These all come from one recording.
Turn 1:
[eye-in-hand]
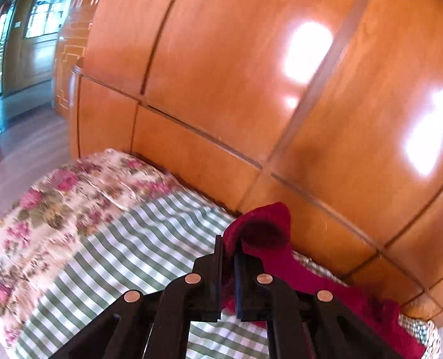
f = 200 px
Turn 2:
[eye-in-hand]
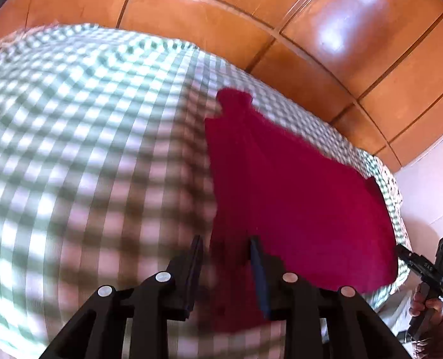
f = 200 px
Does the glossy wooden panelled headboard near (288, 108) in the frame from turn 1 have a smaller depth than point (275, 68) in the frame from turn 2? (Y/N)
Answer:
Y
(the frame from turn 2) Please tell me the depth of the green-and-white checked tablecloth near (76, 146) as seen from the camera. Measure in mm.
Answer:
Approx. 138 millimetres
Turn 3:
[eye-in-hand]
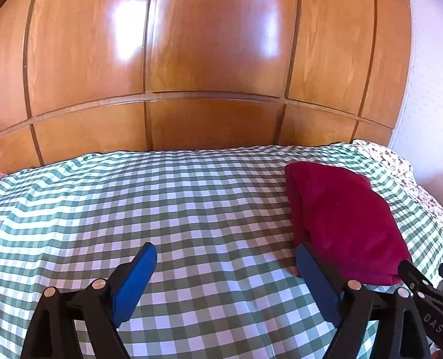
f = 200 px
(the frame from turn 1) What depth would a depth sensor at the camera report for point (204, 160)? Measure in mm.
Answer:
Approx. 447 millimetres
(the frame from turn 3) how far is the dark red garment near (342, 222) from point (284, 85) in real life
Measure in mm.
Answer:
Approx. 437 millimetres
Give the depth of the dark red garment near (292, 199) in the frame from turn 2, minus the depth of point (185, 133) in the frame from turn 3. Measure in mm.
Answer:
-315 millimetres
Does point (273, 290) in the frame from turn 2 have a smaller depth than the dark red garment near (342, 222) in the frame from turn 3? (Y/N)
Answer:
Y
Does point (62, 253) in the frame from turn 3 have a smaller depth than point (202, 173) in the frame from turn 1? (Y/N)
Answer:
Y
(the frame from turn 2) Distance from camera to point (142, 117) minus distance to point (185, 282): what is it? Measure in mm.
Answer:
Approx. 122 millimetres
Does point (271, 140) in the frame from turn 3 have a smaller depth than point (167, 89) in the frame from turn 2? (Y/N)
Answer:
N
